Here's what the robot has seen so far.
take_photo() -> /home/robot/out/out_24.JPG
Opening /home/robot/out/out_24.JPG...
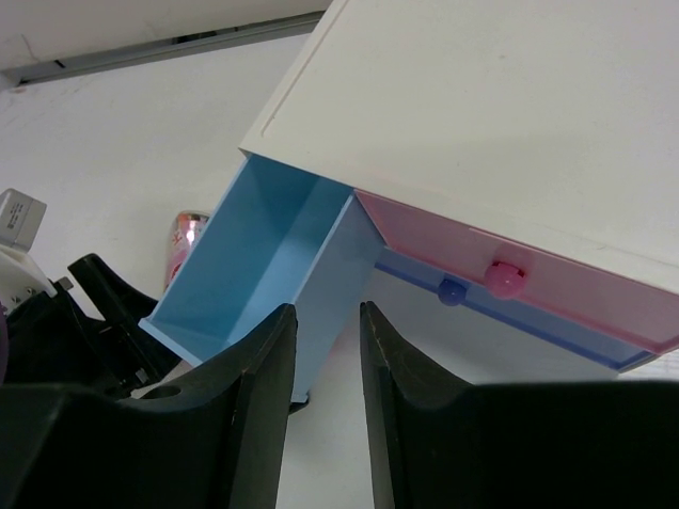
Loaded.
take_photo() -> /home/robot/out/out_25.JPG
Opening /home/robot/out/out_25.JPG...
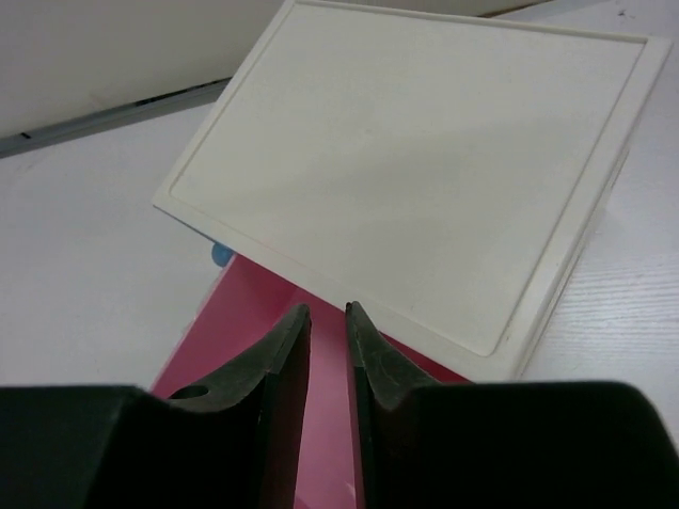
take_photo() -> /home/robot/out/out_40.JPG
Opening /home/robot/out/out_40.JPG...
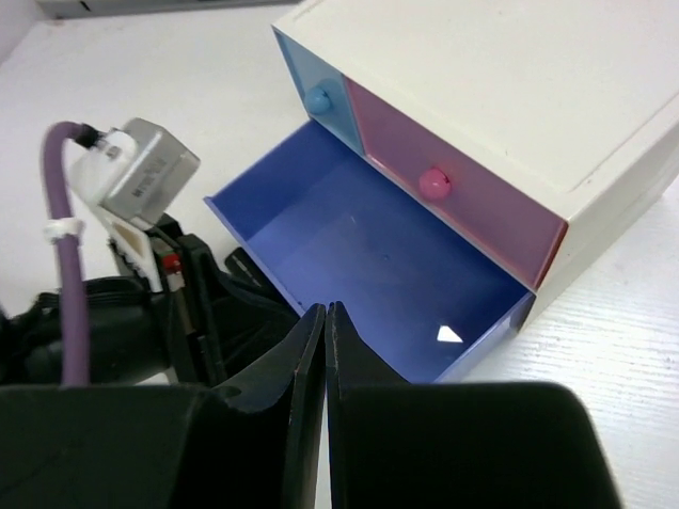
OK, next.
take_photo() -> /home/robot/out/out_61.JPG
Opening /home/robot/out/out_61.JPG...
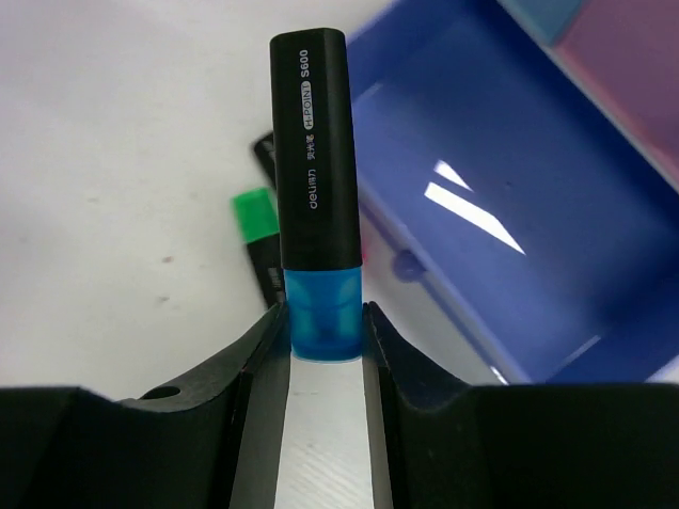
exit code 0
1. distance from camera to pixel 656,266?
around 26.0 cm
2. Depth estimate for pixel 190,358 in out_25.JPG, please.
around 23.7 cm
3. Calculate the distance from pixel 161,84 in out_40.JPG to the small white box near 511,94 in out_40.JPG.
around 49.7 cm
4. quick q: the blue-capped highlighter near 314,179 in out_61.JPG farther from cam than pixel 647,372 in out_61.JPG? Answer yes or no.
no
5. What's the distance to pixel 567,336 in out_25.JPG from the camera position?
around 29.3 cm
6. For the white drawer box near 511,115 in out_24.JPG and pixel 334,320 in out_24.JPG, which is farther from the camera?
pixel 334,320 in out_24.JPG
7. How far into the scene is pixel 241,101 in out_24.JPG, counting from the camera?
around 49.9 cm
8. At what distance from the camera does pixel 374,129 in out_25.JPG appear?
around 22.0 cm
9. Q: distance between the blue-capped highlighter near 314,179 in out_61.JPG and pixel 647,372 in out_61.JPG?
around 18.4 cm
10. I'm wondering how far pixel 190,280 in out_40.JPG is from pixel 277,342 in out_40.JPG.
around 9.4 cm
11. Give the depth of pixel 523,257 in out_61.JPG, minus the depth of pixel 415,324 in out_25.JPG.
9.4 cm
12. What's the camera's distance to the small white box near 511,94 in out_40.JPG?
around 20.9 cm
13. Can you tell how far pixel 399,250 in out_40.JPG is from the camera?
around 36.0 cm
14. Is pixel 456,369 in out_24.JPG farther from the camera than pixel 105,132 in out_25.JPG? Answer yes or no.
no
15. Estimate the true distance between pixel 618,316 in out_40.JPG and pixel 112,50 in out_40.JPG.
around 72.3 cm
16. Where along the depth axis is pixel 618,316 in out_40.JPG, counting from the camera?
around 29.9 cm
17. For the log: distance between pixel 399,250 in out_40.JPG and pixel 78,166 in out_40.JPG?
around 24.4 cm
